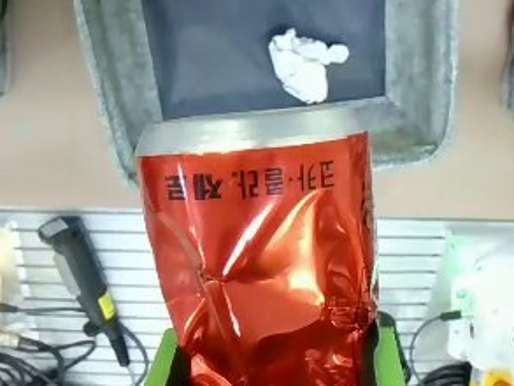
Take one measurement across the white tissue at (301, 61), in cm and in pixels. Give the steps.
True size ≈ 5.4 cm
Endpoints: (269, 43), (324, 74)
Apparent size = √((324 - 269)² + (74 - 43)²) = 63 px
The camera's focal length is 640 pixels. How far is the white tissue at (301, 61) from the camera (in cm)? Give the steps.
Distance = focal length · true size / apparent size = 640 · 5.4 / 63 = 54.9 cm
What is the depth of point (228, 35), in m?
0.535
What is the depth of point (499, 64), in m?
0.585
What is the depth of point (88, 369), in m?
0.860
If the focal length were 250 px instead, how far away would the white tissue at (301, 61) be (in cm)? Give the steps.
Distance = focal length · true size / apparent size = 250 · 5.4 / 63 = 21.4 cm
